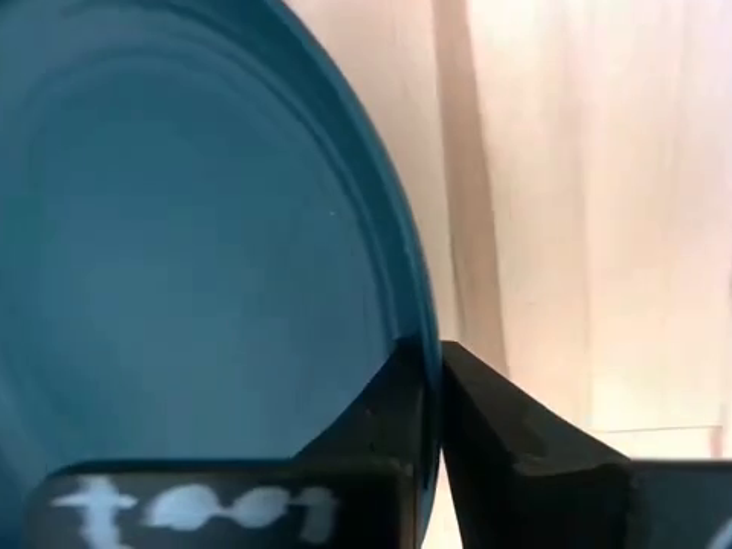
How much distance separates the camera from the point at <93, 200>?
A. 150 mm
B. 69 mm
A
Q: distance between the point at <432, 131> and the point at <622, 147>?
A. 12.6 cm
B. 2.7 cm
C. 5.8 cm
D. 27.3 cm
C
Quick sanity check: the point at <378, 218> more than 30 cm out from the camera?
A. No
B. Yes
A
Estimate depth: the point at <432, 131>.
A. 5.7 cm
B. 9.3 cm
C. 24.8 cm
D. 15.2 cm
D
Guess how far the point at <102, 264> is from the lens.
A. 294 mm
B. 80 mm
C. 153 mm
C
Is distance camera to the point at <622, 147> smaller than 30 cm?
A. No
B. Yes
B
